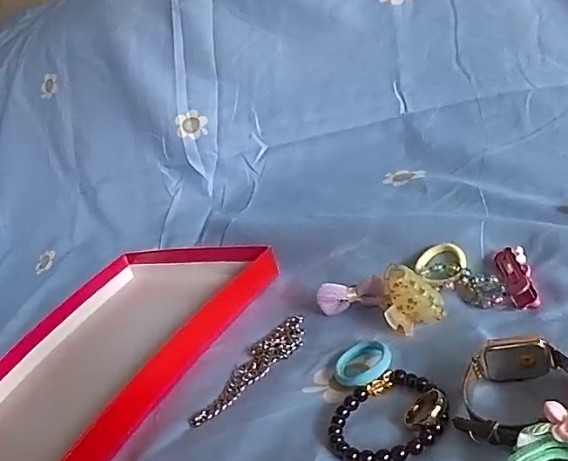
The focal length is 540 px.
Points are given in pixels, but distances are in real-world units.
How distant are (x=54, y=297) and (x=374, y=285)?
50.8 cm

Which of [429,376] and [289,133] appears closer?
[429,376]

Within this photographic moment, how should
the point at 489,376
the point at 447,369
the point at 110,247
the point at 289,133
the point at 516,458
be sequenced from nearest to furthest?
the point at 516,458 < the point at 489,376 < the point at 447,369 < the point at 289,133 < the point at 110,247

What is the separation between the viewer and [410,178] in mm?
547

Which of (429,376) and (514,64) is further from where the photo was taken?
(514,64)

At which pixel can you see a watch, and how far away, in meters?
(510, 365), 0.240 meters

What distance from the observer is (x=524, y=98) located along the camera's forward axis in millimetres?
557

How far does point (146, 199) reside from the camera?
0.761 m

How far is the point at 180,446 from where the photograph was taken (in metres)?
0.287

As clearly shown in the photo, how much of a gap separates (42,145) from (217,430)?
0.756m

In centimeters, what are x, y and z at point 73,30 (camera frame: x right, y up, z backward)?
(-37.7, 34.8, -82.7)

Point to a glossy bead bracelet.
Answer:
(384, 426)

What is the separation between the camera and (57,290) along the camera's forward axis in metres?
0.703

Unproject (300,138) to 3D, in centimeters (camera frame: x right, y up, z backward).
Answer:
(1.8, 12.0, -69.4)

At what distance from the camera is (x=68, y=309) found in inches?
20.63

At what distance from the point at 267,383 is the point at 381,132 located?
40.1 cm

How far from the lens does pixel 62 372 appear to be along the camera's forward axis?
0.449 m

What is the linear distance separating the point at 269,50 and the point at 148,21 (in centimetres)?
21.2

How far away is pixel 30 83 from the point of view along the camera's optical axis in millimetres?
877
